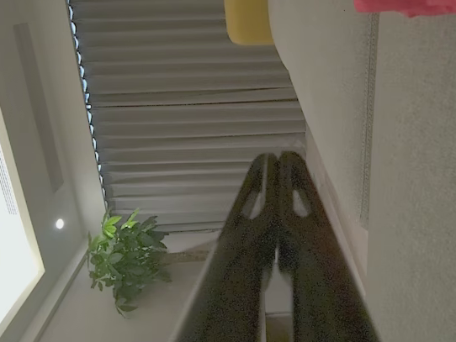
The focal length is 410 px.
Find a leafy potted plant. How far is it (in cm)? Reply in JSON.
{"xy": [125, 253], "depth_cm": 337.0}
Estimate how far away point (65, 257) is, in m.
3.736
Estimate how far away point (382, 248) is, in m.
0.361
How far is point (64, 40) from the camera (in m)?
3.556
